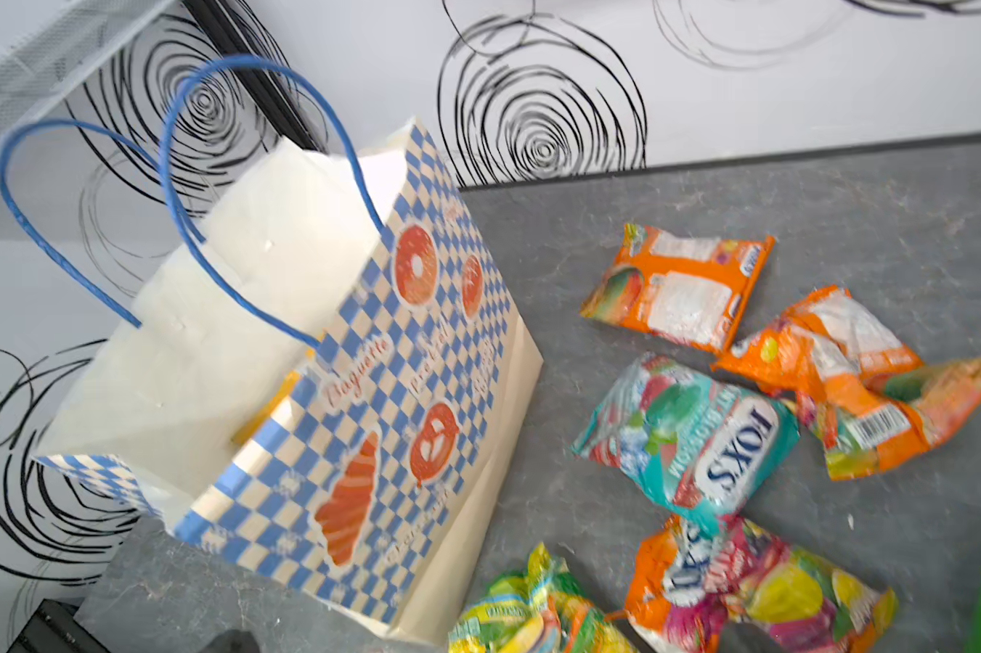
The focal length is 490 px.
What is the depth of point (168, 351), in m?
0.354
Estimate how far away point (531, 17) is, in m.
0.587
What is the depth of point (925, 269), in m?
0.420
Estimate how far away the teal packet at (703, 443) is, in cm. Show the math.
Physical size ~ 13.8 cm
Edge pixels: (612, 387), (762, 480)
Size in pixels = sqrt((762 - 612)**2 + (480 - 387)**2) = 176 px
Distance = focal length * physical size / size in pixels = 490 * 13.8 / 176 = 38.4 cm
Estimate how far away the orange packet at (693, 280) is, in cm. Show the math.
Physical size ~ 13.6 cm
Edge pixels: (615, 259), (748, 296)
Size in pixels = sqrt((748 - 615)**2 + (296 - 259)**2) = 138 px
Distance = focal length * physical size / size in pixels = 490 * 13.6 / 138 = 48.3 cm
